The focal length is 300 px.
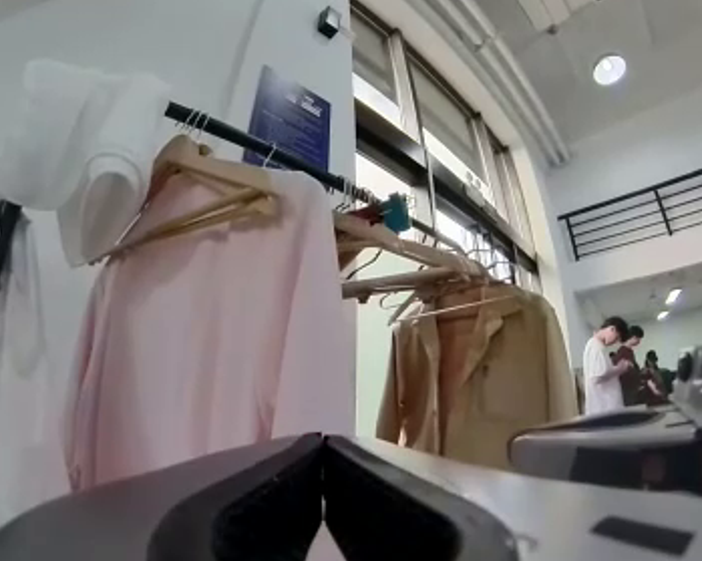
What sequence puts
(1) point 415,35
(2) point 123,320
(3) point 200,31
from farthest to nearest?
(1) point 415,35
(3) point 200,31
(2) point 123,320

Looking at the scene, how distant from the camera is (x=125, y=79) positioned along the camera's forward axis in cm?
30.1

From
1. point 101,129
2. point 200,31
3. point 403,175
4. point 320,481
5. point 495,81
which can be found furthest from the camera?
point 495,81

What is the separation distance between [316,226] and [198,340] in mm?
151

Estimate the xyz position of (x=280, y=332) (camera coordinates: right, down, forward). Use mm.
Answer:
(-50, 37, 210)

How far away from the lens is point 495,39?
9.913 feet

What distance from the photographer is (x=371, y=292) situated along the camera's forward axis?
0.549 meters

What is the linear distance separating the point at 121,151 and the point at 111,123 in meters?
0.056

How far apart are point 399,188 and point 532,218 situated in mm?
2946

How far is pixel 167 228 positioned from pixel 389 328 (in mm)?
797

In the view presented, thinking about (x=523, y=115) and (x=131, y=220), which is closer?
(x=131, y=220)

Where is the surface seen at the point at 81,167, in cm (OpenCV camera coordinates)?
(-26.5, -11.6, 22.7)

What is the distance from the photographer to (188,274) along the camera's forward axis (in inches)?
11.54

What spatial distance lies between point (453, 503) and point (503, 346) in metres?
0.719

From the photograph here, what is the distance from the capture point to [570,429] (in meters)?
0.152

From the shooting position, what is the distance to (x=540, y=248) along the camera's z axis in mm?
3854

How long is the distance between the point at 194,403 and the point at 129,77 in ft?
1.396

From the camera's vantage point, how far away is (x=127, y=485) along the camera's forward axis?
0.192 ft

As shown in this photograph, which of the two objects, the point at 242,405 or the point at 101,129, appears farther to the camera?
the point at 101,129

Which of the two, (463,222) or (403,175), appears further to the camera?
(463,222)

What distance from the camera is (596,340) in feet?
7.476

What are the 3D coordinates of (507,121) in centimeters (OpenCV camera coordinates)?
(226.3, -225.2, 388.2)

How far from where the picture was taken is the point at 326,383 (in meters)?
0.202
